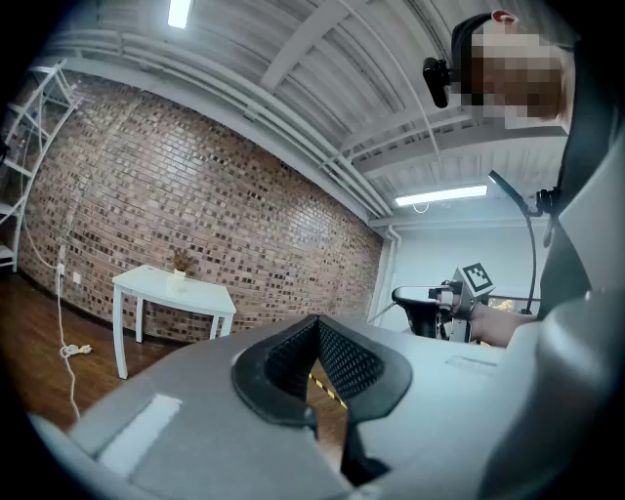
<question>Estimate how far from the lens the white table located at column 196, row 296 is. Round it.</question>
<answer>Roughly 0.8 m from the viewpoint.</answer>
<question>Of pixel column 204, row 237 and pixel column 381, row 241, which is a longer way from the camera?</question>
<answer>Pixel column 381, row 241.</answer>
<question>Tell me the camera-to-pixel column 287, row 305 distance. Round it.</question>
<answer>Depth: 1.8 m.</answer>
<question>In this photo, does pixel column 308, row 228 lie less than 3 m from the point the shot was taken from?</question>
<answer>yes</answer>
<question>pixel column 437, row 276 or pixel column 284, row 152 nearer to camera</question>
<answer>Going with pixel column 284, row 152.</answer>
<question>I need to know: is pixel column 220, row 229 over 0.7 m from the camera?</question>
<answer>yes</answer>
